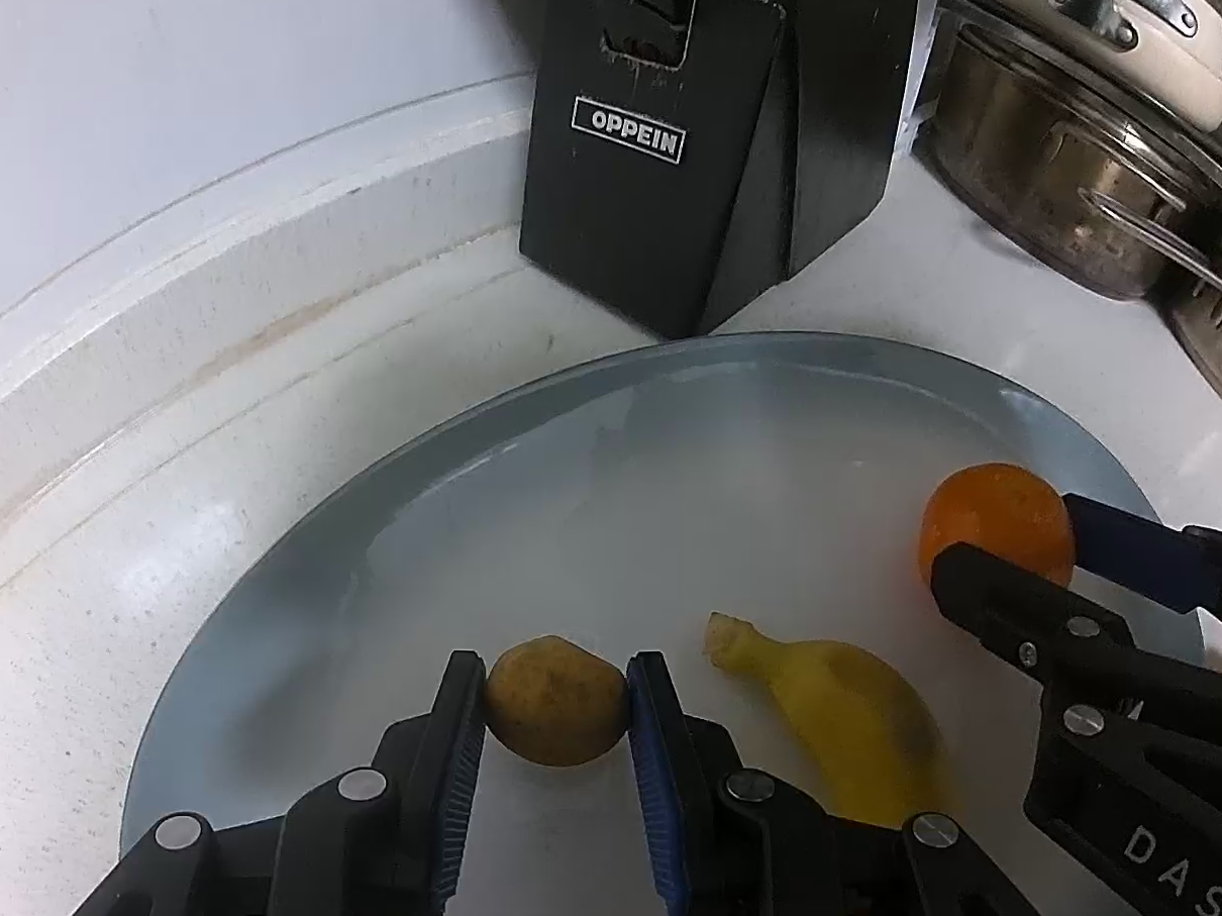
1. Across, is the brownish fruit at (559, 708) bigger than 4.7 centimeters?
A) Yes
B) No
B)
2. What distance separates the brownish fruit at (559, 708) from the camera?
A) 11 centimeters
B) 6 centimeters
A)
